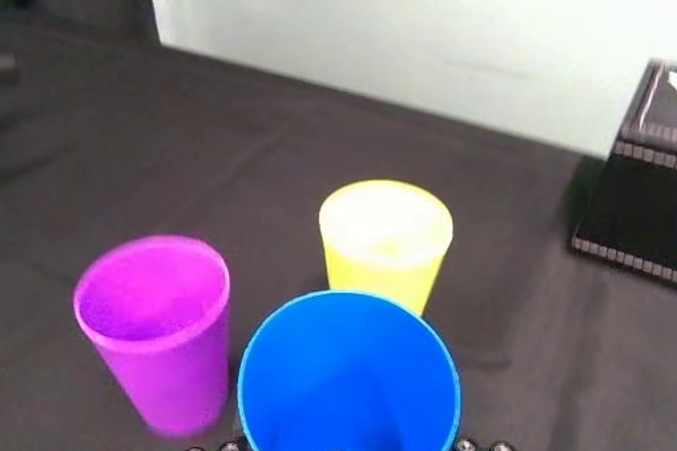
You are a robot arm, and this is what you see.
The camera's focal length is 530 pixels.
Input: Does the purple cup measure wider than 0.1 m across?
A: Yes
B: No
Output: B
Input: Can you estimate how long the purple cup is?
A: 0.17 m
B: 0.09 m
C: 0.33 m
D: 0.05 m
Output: B
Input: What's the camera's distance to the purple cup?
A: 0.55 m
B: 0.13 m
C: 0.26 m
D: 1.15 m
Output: C
